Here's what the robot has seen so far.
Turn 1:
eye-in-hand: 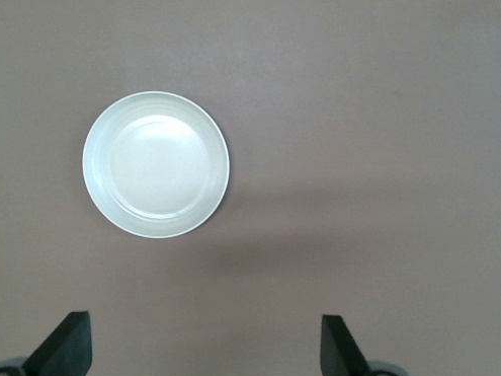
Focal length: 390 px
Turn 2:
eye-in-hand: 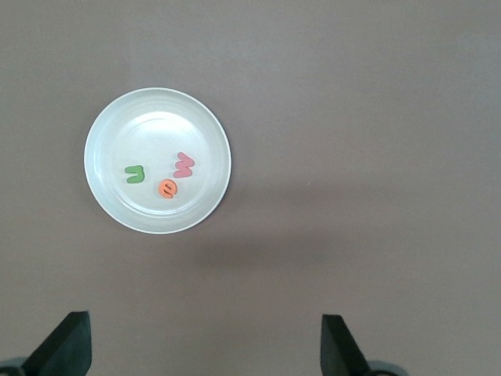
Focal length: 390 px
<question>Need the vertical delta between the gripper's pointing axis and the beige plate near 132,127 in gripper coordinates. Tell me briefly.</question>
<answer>0.088 m up in the tool frame.</answer>
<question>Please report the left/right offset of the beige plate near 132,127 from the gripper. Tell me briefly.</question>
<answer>Just about 0.129 m left.</answer>
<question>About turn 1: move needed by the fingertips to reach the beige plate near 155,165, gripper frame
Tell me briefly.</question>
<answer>0.097 m left, 0.035 m up and 0.392 m forward, gripper frame.</answer>
